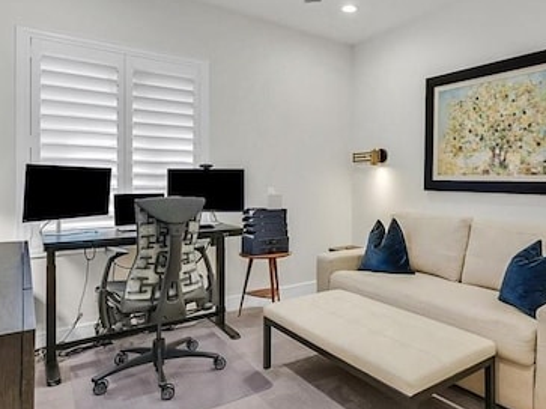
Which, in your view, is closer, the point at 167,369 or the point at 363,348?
the point at 363,348

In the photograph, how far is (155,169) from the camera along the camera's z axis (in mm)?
3785

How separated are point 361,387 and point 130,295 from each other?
4.77 feet

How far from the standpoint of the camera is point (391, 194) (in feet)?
13.8

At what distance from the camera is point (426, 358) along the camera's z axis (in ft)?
6.29

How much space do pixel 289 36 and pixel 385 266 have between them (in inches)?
99.9

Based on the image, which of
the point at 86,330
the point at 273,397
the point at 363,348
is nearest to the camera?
the point at 363,348

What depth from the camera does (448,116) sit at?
352 cm

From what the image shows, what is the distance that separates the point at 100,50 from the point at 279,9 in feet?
5.03

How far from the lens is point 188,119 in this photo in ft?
12.8

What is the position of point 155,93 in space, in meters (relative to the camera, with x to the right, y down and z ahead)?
(-0.93, -0.92, 3.76)

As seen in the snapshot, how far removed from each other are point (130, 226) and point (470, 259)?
101 inches

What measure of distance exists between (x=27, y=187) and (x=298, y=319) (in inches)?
74.0

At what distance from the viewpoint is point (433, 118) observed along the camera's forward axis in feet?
12.0

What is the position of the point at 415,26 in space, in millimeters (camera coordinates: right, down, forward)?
(1368, -1702, 3874)

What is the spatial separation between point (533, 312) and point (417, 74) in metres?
2.52

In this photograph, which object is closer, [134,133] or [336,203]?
[134,133]

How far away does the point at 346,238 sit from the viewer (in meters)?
4.79

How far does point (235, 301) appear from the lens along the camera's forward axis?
4.15 metres

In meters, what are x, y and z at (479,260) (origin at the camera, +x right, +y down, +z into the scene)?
(1.49, 0.41, 2.90)

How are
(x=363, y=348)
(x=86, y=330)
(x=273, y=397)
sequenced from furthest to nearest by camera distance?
1. (x=86, y=330)
2. (x=273, y=397)
3. (x=363, y=348)

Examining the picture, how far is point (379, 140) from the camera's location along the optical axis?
4.36m

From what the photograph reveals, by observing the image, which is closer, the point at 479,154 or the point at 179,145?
the point at 479,154
